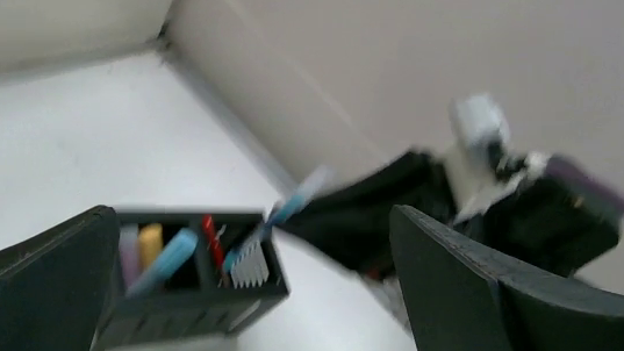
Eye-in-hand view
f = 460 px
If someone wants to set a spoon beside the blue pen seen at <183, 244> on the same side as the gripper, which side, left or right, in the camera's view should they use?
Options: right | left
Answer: right
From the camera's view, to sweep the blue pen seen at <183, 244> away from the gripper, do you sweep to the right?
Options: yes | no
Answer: no
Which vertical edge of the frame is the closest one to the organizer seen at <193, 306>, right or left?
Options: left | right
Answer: left
